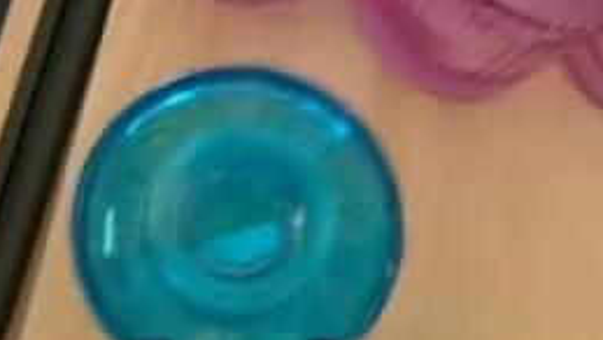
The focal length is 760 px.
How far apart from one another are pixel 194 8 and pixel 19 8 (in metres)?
0.07

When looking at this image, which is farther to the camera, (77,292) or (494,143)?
(494,143)

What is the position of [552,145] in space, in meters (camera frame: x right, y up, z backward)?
(0.076, 0.007, -0.253)

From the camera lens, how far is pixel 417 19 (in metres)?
0.22

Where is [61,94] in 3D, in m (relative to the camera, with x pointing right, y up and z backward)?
(-0.081, 0.026, -0.249)

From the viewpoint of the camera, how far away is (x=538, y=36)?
199 mm

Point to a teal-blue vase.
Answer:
(240, 231)

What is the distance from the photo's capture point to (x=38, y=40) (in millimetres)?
257

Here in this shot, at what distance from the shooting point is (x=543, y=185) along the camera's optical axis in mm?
250

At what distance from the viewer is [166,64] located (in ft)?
0.78

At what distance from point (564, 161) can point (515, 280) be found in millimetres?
40

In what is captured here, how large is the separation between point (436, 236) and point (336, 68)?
61mm

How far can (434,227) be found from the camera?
243mm

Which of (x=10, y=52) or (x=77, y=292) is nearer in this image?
(x=77, y=292)

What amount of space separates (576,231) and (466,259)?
0.114ft

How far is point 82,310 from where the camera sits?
0.22m

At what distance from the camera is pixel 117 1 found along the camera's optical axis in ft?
0.78
